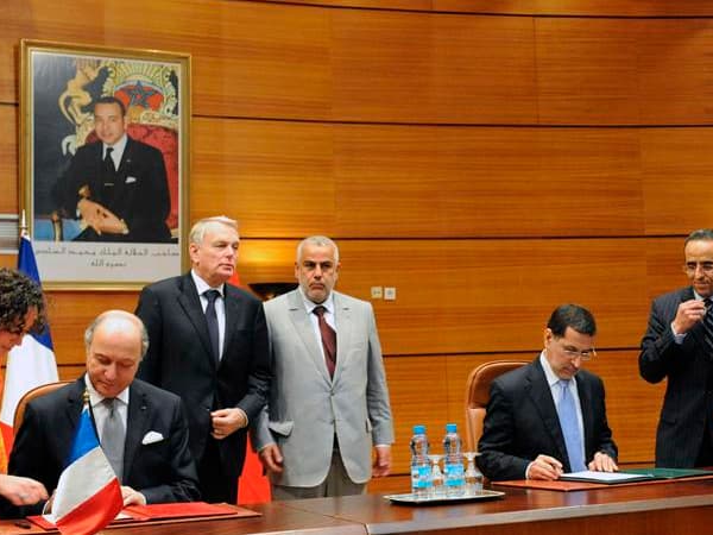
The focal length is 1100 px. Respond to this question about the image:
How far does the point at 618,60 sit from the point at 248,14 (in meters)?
2.16

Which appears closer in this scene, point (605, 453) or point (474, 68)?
point (605, 453)

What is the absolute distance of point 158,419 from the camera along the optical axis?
311cm

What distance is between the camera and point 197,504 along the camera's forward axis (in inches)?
111

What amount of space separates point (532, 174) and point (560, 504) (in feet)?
11.9

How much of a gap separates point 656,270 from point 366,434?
2.85 m

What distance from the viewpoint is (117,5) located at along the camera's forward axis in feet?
18.1

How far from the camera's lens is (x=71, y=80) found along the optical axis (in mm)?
5369

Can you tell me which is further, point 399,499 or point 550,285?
point 550,285

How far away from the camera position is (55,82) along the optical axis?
532cm

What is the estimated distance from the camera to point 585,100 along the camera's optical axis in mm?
6310

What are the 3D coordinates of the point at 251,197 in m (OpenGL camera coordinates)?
(-0.55, 0.36, -5.73)

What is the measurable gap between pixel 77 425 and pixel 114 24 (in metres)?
3.03

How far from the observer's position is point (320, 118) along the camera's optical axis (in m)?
5.90

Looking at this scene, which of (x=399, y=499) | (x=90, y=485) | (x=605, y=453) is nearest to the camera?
(x=90, y=485)

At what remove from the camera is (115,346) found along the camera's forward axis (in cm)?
296

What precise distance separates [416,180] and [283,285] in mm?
1021

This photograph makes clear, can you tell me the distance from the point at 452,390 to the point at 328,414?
2.10 m

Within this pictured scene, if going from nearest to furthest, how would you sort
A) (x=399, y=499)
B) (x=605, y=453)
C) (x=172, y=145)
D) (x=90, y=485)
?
(x=90, y=485) → (x=399, y=499) → (x=605, y=453) → (x=172, y=145)

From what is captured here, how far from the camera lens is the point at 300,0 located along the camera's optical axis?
5.91 meters

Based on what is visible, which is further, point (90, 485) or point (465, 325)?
point (465, 325)

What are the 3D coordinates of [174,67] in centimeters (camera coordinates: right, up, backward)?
(-93, 102, -560)

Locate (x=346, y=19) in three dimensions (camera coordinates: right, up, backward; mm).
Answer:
(-55, 1347, -5980)
